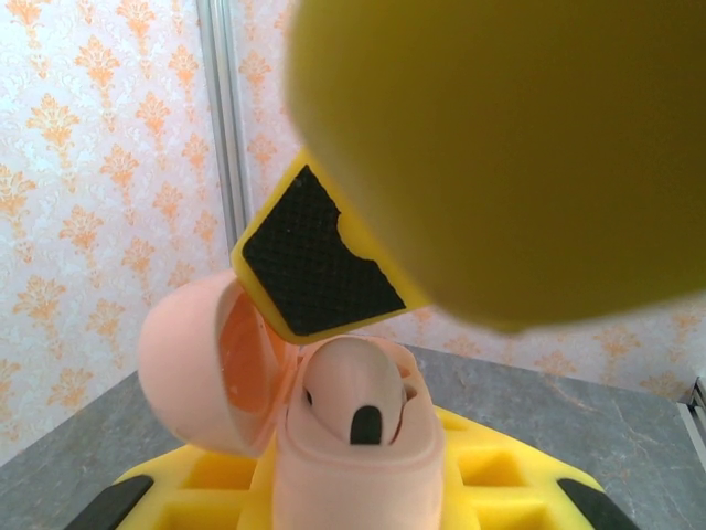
Report the depth value at the pale pink charging case seen at column 364, row 453.
It's roughly 5.1 centimetres from the lens.

Find the depth of pixel column 38, row 95.
45.8 centimetres.

Find the depth of pixel column 667, row 504.
The camera is 41.6 centimetres from pixel column 667, row 504.

If I'm looking through this camera, how far away is pixel column 269, row 64?
It's 66.4 centimetres away.

Which of these two is further from the camera: pixel column 191, row 214, pixel column 36, row 490?
I'd go with pixel column 191, row 214.

Let me check the distance from the pale pink charging case seen at column 364, row 453 to pixel column 269, row 64.
Somewhere around 70.7 centimetres.

